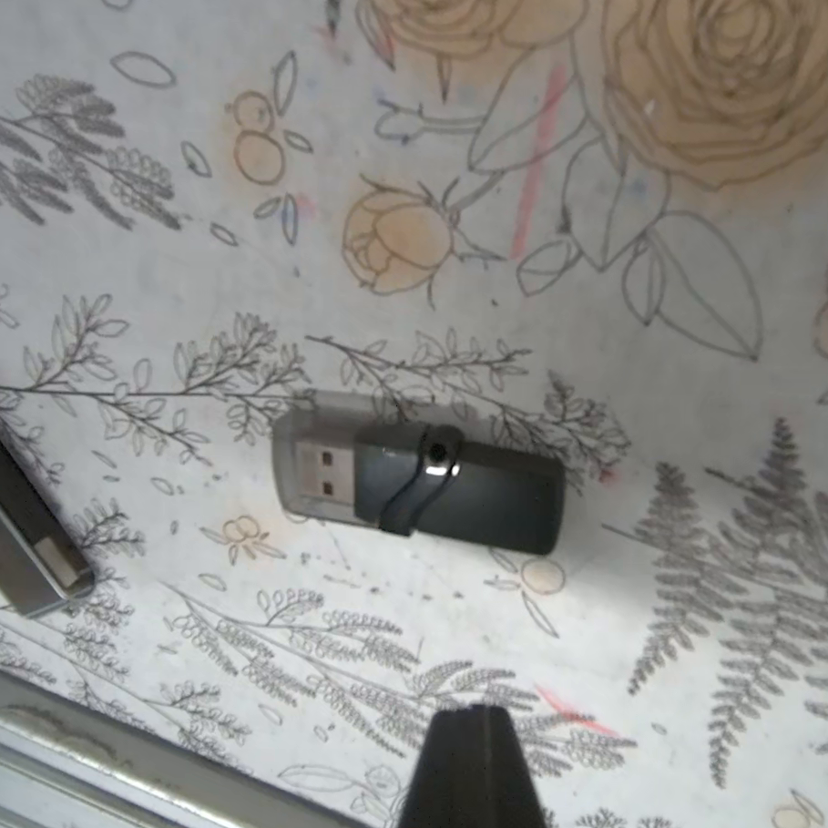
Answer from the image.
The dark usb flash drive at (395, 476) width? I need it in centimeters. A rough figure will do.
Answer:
2cm
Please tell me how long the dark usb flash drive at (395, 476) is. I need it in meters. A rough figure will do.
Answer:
0.05m
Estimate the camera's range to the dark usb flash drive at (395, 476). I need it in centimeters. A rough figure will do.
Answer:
11cm
